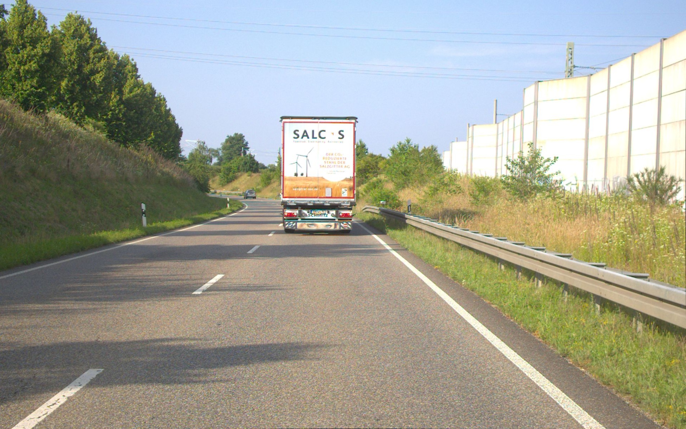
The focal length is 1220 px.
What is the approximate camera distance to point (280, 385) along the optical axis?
30.6 ft

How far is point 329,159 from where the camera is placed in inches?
1611

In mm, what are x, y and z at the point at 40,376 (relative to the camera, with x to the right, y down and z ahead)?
(-2405, 1320, 9809)

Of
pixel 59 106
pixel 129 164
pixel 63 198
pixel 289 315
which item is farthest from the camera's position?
pixel 129 164

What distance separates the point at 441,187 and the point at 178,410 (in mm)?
63194

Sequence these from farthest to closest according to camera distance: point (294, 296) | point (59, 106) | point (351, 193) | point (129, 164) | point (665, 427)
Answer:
point (129, 164)
point (59, 106)
point (351, 193)
point (294, 296)
point (665, 427)

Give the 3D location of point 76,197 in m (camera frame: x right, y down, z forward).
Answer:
(-10.59, -0.51, 49.01)

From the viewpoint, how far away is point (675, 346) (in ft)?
35.9

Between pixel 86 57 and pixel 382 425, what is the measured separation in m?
74.8

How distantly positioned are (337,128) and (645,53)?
14783mm

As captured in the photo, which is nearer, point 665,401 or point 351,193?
point 665,401

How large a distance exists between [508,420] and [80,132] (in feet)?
209

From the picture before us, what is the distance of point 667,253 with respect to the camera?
21706 millimetres

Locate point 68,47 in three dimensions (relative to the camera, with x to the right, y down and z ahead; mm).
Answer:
(-14759, -8743, 66421)

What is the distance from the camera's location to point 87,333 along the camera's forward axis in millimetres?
12750

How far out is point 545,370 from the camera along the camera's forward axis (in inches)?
412

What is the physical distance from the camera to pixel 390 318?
14.5m

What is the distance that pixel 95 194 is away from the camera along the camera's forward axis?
176 ft

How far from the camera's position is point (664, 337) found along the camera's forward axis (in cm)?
1119

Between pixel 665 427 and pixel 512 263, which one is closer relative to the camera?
pixel 665 427

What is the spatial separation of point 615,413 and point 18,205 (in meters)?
31.8

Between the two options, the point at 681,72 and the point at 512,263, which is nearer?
the point at 512,263

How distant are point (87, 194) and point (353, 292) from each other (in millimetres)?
35535
